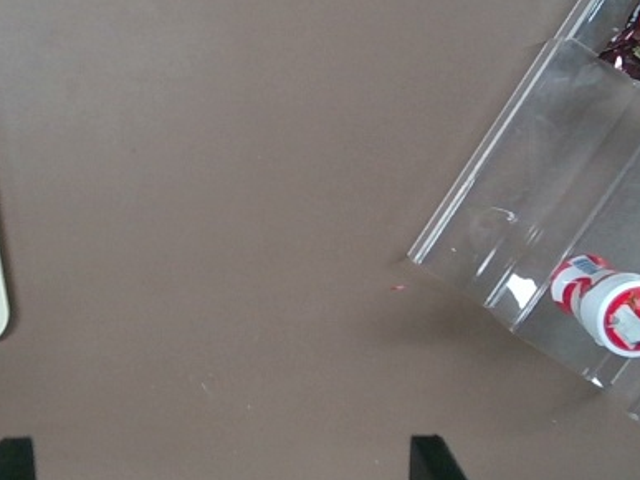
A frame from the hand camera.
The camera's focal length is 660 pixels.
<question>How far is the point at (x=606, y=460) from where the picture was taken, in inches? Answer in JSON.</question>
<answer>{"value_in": 25.7}</answer>
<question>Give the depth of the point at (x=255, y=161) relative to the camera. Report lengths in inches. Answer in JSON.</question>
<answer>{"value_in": 23.1}</answer>
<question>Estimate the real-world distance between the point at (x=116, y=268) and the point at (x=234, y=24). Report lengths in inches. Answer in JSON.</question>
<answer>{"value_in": 9.8}</answer>
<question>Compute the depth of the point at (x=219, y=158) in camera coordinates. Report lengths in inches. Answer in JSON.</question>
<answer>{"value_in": 23.1}</answer>
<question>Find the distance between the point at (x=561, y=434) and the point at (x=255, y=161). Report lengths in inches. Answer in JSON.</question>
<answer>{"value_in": 15.1}</answer>
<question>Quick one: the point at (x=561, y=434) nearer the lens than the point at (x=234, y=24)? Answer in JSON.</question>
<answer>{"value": false}</answer>
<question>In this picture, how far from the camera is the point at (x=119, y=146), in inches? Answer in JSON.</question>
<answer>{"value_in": 22.9}</answer>
